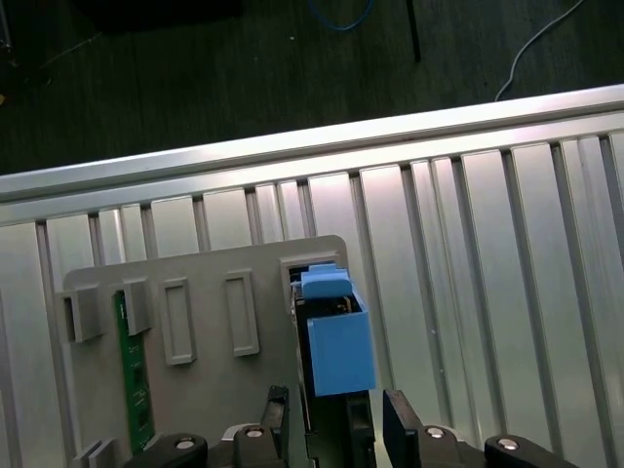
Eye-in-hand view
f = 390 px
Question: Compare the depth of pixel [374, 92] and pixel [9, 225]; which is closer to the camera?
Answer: Pixel [9, 225]

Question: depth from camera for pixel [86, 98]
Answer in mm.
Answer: 1107 mm

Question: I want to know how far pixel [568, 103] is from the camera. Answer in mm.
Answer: 297 mm

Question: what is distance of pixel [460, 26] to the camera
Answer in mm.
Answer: 1157 mm

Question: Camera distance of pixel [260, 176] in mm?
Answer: 291 mm

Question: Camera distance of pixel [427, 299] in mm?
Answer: 292 mm

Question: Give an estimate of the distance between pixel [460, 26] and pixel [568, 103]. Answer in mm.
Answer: 1044 mm

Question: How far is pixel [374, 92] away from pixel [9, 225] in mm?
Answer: 1031 mm

